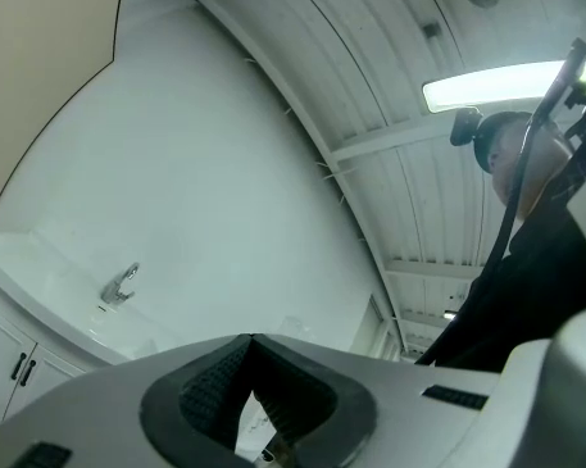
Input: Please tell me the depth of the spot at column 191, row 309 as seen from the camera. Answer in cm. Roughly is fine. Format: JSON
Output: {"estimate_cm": 103}
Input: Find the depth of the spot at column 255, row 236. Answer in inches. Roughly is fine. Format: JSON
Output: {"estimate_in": 55}
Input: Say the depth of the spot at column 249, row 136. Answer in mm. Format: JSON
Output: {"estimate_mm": 1378}
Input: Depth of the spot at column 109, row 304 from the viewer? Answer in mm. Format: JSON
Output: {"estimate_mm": 648}
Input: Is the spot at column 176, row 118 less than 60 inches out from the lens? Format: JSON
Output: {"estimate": true}
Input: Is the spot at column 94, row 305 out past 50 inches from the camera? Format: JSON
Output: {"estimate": false}
